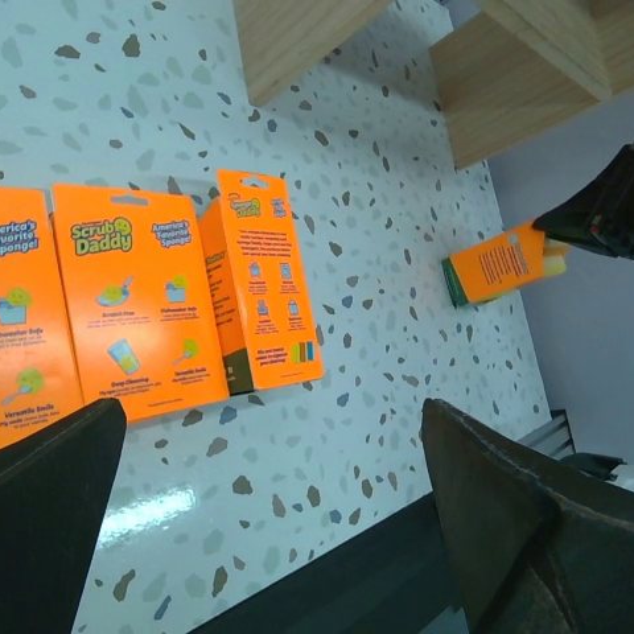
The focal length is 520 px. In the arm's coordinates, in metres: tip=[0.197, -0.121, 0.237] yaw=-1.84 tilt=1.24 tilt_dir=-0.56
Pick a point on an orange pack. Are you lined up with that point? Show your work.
Orange pack: at (130, 251)
Spot straight below the gripper: (39, 440)
Offset right in the picture ≈ 0.028 m
Offset up in the picture ≈ 0.121 m
Picture right, in the arm's axes = (cos(yaw), sin(yaw)) = (cos(-1.84), sin(-1.84)) = (-0.266, -0.964)
Picture up, in the arm's axes = (-sin(yaw), cos(yaw)) = (0.964, -0.266)
Move = offset right × picture right + offset up × picture up = 0.028 × (-0.266, -0.964) + 0.121 × (0.964, -0.266) = (0.109, -0.059) m
Target = tip + move = (0.197, -0.121) + (0.109, -0.059) = (0.306, -0.180) m
Distance to move = √(0.109² + (-0.059)²) = 0.124 m
Lined up (within 0.02 m)? 0.124 ≥ 0.02, so no
